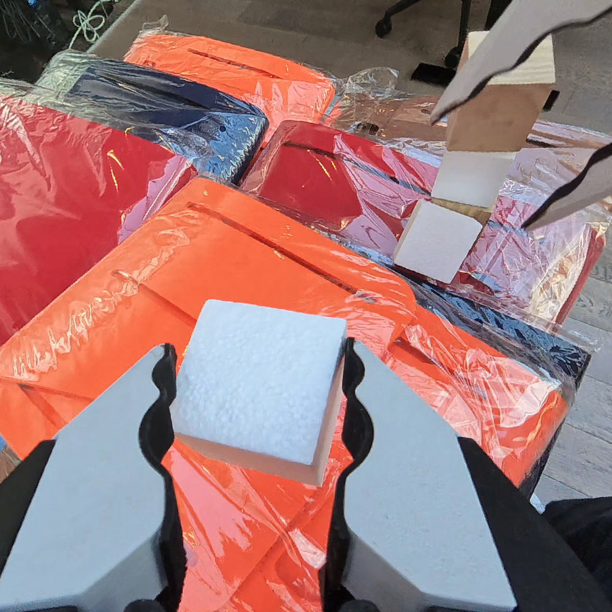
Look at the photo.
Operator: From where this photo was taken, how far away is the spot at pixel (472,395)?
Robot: 268 millimetres.
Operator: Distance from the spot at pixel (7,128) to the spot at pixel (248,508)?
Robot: 501 millimetres.
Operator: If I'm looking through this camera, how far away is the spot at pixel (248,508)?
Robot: 218 millimetres.
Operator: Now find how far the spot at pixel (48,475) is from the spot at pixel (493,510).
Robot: 84 millimetres.
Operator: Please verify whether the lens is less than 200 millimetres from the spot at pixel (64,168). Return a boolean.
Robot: False
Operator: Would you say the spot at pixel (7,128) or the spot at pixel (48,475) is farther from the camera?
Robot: The spot at pixel (7,128).
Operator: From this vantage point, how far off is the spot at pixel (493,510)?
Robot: 73 millimetres.
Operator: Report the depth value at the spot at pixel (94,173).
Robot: 432 millimetres.
